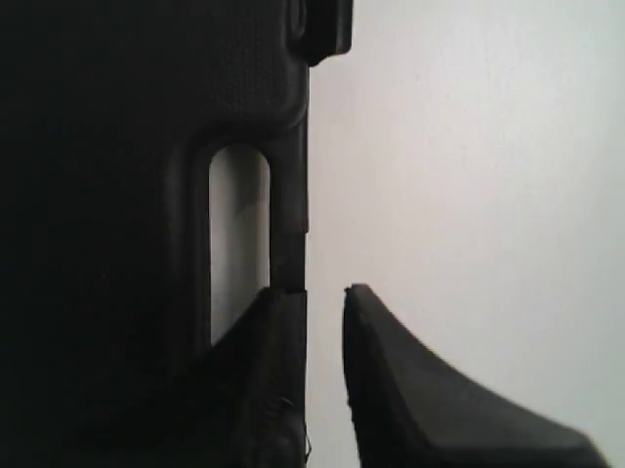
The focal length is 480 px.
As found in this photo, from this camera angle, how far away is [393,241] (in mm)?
220

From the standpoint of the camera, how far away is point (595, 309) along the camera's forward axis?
0.767 feet

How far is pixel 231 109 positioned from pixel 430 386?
0.102m

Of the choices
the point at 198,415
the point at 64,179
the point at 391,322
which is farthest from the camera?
the point at 64,179

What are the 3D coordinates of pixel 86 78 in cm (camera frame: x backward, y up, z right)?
(-14.6, 4.0, -6.7)

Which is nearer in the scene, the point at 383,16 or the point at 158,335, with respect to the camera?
the point at 158,335

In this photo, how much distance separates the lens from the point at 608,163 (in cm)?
22.4

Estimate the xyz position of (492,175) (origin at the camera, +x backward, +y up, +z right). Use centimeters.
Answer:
(-22.0, 1.7, 8.3)

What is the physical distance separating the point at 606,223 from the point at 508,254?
4.9cm

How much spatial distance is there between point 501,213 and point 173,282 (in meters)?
0.150

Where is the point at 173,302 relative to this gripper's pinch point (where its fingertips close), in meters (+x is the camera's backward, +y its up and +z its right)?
(-0.037, 0.002, -0.046)

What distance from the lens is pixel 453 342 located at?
88mm

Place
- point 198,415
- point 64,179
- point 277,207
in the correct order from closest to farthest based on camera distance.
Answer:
point 198,415, point 64,179, point 277,207

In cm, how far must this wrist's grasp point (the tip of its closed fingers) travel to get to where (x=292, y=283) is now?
5.9

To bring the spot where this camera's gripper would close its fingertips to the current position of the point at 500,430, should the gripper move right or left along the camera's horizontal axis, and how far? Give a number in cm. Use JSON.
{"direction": "right", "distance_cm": 2.1}

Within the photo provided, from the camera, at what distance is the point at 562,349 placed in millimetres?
235

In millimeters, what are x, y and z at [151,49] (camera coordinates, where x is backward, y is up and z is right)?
(-147, 50, -48)

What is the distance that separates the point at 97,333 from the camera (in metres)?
0.154

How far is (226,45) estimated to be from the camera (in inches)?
5.91

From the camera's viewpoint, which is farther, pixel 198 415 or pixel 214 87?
pixel 214 87

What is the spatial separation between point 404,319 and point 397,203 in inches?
4.76

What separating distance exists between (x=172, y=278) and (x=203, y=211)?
0.083 ft

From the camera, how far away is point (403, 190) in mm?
217

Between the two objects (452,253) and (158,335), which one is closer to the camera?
(158,335)

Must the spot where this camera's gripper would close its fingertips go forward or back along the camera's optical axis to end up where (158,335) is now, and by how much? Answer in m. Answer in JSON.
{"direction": "forward", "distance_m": 0.037}

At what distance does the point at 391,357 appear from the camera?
0.101 metres

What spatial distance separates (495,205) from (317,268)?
87mm
